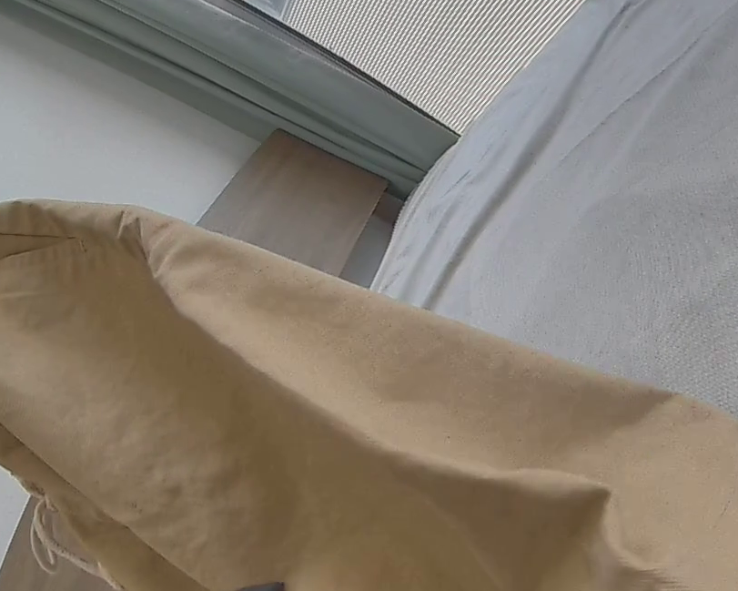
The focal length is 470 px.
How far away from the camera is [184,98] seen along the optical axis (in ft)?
4.88

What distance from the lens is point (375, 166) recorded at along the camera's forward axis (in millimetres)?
1441

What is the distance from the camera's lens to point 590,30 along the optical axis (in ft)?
2.16

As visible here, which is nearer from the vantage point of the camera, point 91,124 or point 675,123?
point 675,123

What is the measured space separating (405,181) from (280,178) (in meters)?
0.37

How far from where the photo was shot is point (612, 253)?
300 mm

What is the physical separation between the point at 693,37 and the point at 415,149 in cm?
104.9

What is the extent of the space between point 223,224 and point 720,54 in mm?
1172

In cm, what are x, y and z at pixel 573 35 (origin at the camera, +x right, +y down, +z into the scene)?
(34.1, -48.1, 74.4)

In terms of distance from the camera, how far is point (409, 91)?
1.34m

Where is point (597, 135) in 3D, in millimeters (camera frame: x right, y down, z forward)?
(218, -165, 422)

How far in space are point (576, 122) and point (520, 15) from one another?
76.0 cm

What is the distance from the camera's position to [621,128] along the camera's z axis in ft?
1.25

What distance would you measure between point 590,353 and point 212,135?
4.854 ft

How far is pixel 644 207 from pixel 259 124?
1.38 meters

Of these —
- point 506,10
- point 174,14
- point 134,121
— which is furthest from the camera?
point 134,121

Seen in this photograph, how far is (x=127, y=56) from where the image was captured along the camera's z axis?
1.41 metres

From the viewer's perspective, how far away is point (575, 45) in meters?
0.68

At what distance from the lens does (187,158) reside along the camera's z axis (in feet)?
4.64

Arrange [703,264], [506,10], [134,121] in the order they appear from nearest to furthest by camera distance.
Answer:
[703,264] < [506,10] < [134,121]

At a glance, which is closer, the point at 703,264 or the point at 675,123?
the point at 703,264

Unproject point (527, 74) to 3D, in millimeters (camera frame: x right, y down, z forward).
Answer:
(314, -478, 924)

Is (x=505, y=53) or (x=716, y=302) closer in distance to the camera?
(x=716, y=302)
